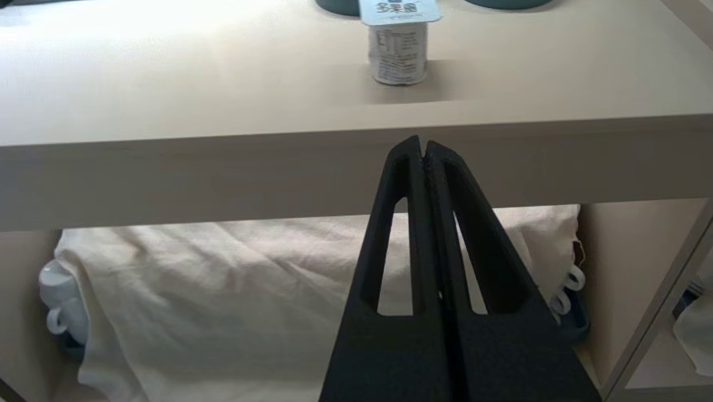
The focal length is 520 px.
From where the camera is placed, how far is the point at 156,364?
788mm

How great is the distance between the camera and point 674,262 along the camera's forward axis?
21.70 inches

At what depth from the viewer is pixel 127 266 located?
745 mm

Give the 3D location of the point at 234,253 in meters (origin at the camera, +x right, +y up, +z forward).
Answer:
(-0.170, -0.073, 0.744)

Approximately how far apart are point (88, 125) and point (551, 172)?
38.3cm

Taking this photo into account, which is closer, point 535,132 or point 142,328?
point 535,132

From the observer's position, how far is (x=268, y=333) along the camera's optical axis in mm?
768

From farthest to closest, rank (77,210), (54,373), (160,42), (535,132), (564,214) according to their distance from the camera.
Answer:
(54,373), (564,214), (160,42), (77,210), (535,132)

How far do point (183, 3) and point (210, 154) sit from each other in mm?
266

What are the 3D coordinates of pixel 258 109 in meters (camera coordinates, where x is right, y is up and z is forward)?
(-0.080, 0.075, 0.430)

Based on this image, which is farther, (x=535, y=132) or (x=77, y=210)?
(x=77, y=210)

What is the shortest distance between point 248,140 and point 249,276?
0.37 meters

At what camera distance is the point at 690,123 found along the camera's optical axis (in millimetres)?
399

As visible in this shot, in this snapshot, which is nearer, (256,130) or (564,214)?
(256,130)

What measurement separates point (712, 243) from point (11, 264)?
0.85m

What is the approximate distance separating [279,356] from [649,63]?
24.04 inches

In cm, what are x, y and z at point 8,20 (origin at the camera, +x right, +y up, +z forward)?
(-38.3, 19.9, 58.0)

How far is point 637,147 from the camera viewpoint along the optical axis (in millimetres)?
417

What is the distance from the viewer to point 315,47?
0.50 metres

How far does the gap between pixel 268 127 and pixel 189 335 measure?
1.564 feet

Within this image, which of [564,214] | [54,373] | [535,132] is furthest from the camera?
[54,373]

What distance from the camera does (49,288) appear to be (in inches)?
29.01

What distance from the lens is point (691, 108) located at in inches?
15.74
